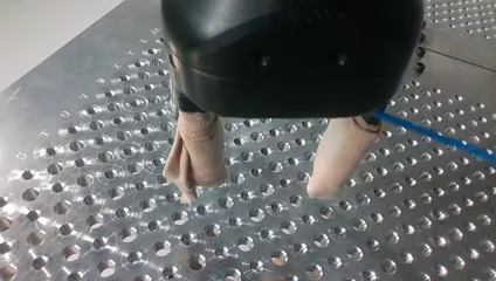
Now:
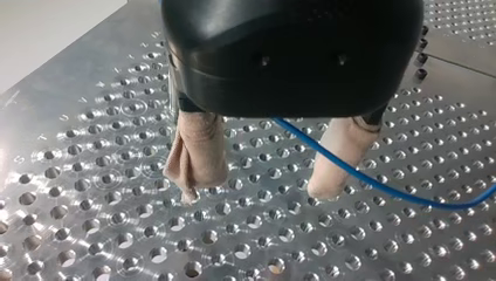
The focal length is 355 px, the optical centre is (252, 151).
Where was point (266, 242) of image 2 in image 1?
[268, 235]
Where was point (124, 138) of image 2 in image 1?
[126, 134]
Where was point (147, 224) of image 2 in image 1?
[151, 218]
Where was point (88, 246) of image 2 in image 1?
[92, 240]
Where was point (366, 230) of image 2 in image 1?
[367, 221]
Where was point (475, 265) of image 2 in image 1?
[475, 254]
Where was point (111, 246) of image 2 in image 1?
[115, 240]
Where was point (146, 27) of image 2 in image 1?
[146, 23]
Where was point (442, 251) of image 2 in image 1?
[442, 241]
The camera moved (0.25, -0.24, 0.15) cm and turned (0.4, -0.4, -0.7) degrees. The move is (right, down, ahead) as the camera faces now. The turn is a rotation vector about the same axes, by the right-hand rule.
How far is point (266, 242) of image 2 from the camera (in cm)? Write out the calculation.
In image 1: (268, 235)
Lens distortion: small
Corrected for the turn = (268, 235) rotated by (-0.4, 0.4, 0.7) degrees = (269, 238)
Disparity in y = 238 - 242 = -4 px, too small to triangulate
Depth ≈ 20.4 cm
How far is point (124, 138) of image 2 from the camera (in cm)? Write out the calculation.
In image 1: (126, 134)
Lens distortion: small
Corrected for the turn = (126, 134) rotated by (-0.4, 0.4, 0.7) degrees = (129, 135)
Disparity in x = 129 - 124 = 5 px, too small to triangulate
Depth ≈ 23.7 cm
